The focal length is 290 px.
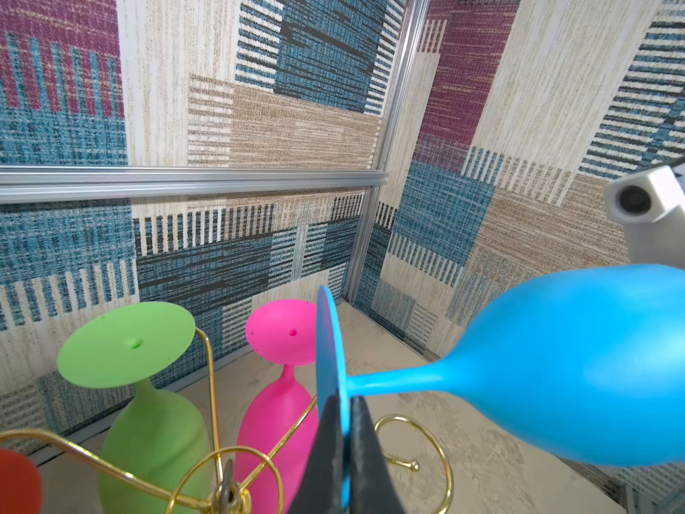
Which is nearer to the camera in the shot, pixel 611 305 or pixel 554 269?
pixel 611 305

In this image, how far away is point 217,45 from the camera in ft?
1.287

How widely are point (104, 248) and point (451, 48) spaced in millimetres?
738

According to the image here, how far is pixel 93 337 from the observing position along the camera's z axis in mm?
197

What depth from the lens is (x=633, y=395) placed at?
0.277ft

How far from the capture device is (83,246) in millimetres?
391

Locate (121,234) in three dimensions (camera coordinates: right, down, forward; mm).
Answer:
(-316, -30, 418)

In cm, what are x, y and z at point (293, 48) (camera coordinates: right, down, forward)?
(-8.1, -32.5, 47.1)

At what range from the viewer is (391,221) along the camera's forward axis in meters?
0.812

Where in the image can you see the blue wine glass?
(597, 364)

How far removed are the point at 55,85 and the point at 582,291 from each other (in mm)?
473

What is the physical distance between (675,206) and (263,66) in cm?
50.2

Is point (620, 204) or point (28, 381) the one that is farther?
point (28, 381)

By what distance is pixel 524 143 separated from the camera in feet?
1.846

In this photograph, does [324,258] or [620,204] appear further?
[324,258]

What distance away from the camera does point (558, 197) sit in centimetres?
54.6

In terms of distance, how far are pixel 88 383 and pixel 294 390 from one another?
0.469ft

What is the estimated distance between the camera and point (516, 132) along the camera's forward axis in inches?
22.31
